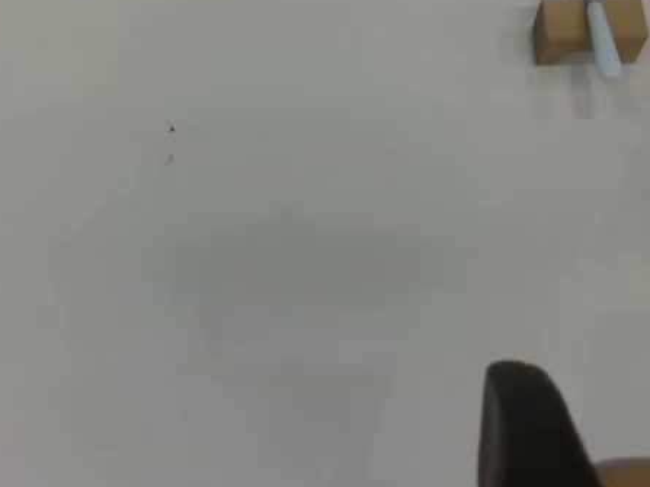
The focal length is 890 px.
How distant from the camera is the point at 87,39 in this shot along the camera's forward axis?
1.895 feet

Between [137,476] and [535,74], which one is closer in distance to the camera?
[137,476]

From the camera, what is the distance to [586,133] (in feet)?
1.773

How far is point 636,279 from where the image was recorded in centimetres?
50.2

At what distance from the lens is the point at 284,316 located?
1.633 feet

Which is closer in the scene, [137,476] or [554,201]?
[137,476]

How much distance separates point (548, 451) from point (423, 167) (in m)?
0.441

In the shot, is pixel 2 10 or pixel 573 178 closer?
pixel 573 178

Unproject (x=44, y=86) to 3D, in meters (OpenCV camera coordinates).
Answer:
(-0.178, -0.100, 0.564)

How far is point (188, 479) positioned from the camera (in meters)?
0.464

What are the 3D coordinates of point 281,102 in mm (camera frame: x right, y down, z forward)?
(-27, -89, 555)

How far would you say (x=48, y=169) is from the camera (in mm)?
540

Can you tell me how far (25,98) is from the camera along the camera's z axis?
0.561m

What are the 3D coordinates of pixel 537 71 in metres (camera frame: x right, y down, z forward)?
(0.133, -0.108, 0.559)

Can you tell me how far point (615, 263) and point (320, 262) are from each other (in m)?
0.166

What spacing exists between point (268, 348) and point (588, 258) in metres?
0.187

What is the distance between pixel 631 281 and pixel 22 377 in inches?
13.36

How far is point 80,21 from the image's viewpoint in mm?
584

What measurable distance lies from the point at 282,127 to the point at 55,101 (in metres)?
0.145

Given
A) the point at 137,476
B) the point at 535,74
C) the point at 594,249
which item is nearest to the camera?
the point at 137,476

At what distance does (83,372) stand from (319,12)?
0.898 feet

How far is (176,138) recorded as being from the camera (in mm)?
546

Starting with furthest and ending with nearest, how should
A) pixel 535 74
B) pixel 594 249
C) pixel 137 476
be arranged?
pixel 535 74, pixel 594 249, pixel 137 476
